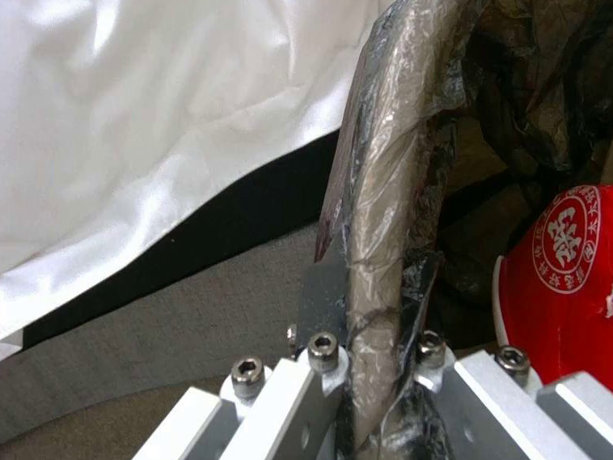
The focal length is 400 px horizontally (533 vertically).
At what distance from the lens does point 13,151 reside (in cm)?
22.1

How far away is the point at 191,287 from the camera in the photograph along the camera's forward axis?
17.94 inches

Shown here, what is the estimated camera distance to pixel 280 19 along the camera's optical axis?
0.783ft

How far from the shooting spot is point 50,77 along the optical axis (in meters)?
0.216

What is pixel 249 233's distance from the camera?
414 millimetres

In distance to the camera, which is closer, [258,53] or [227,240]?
[258,53]

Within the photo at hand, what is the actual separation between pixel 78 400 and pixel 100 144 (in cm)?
41.2

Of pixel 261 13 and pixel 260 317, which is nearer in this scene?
pixel 261 13

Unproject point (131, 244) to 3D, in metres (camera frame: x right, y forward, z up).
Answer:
(-0.113, 0.260, -0.007)

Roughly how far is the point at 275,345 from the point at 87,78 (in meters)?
0.344

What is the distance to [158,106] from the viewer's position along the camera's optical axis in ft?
0.809

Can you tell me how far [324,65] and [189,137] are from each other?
3.78 inches

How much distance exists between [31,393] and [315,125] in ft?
1.619

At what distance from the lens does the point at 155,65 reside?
235mm

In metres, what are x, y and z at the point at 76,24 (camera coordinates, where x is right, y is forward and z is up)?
(-0.122, 0.212, 0.082)

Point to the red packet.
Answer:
(601, 284)

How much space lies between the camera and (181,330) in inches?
19.27

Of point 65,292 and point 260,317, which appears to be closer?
point 65,292
